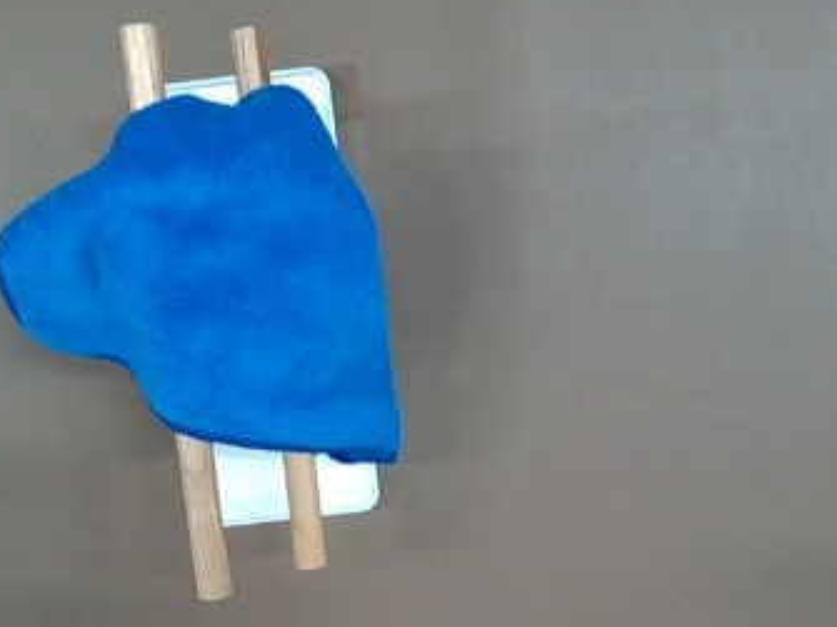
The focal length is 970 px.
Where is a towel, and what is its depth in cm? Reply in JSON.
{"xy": [206, 261], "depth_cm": 38.8}
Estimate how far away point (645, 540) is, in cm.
54.8
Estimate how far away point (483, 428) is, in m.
0.54
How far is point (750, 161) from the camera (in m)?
0.52
